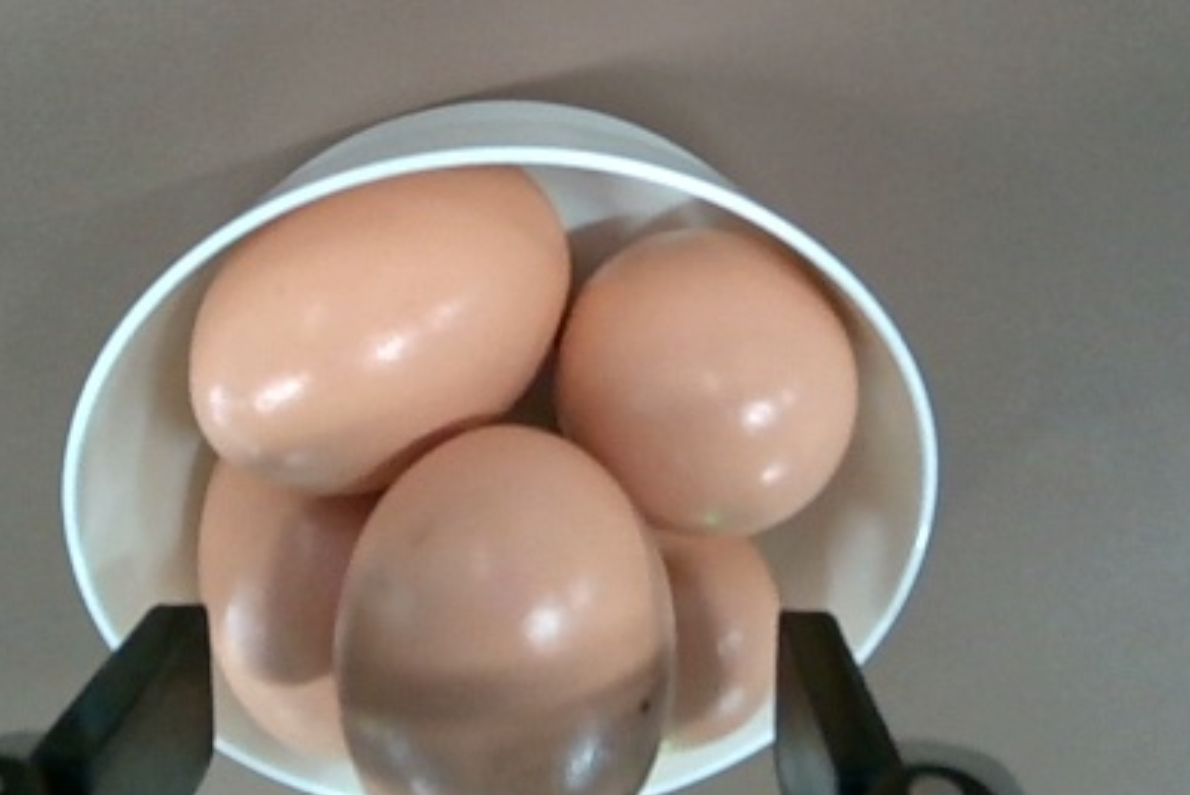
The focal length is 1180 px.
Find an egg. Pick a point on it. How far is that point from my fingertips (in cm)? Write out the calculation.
Where the fingertips would meet: at (502, 653), depth ≈ 16.4 cm
Egg: at (506, 635), depth ≈ 13.6 cm
Ahead = object depth − fingertip depth = 13.6 − 16.4 = -2.8 cm
Right of the fingertips ≈ 0.2 cm
Down from the fingertips ≈ -1.2 cm
Distance = √(ahead² + right² + down²) = √((-2.8)² + 0.2² + (-1.2)²) = 3.1 cm
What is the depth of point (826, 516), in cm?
18.0
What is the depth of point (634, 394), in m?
0.16
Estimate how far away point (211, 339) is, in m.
0.15
